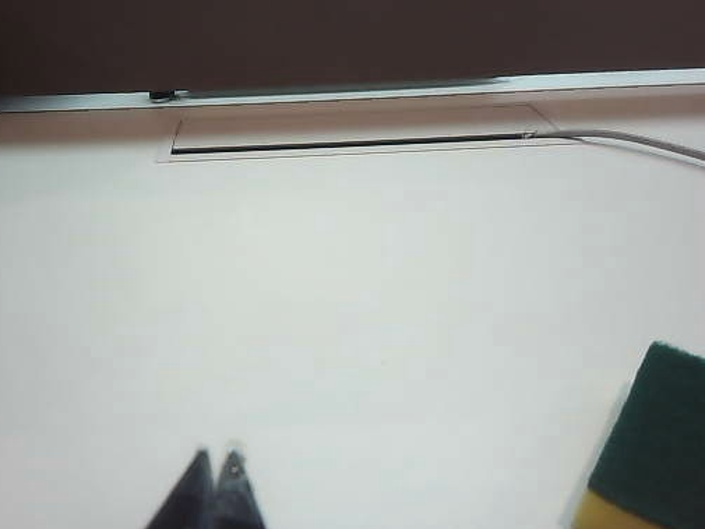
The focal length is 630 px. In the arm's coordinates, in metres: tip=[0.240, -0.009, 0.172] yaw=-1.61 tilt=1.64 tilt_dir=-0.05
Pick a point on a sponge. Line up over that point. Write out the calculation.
Sponge: pixel (649, 465)
Where the gripper would land: below the image
Gap right in the image ≈ 0.151 m
Gap up in the image ≈ 0.115 m
Image right, in the arm's axes = (cos(yaw), sin(yaw)) = (cos(-1.61), sin(-1.61)) = (-0.039, -0.999)
Image up, in the arm's axes = (-sin(yaw), cos(yaw)) = (0.999, -0.039)
Move = gap right × image right + gap up × image up = 0.151 × (-0.039, -0.999) + 0.115 × (0.999, -0.039) = (0.109, -0.155) m
Target = tip + move = (0.240, -0.009) + (0.109, -0.155) = (0.349, -0.164) m
Distance to move = √(0.109² + (-0.155)²) = 0.189 m
Lined up already (within 0.02 m)? 0.189 ≥ 0.02, so no
